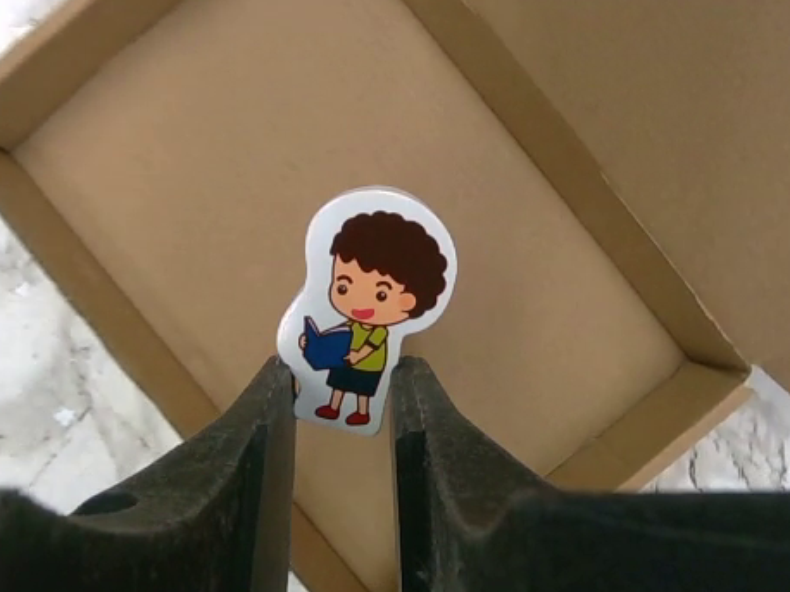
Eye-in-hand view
Q1. With x growing to the right, is centre_x minus the box near (552, 52)'s x greater than zero?
A1. No

Q2. After turning this image 90 degrees to the right, is the box near (552, 52) in the top or bottom half?
A2. Bottom

